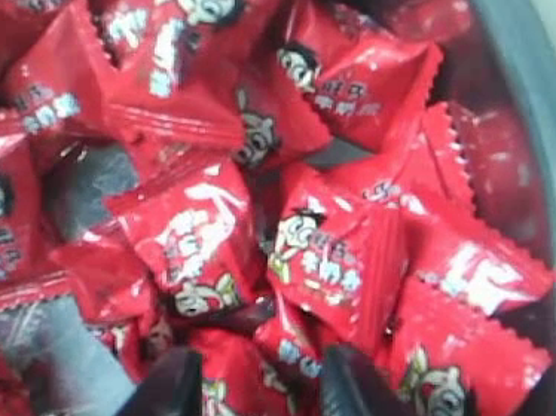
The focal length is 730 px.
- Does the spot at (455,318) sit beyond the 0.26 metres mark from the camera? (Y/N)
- N
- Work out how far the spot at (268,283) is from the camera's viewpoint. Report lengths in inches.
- 6.0 inches
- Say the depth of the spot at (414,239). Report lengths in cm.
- 14.2 centimetres
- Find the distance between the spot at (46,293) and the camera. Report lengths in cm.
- 16.6 centimetres
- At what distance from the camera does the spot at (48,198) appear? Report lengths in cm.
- 16.8 centimetres
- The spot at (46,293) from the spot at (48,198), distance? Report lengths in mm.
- 22 millimetres
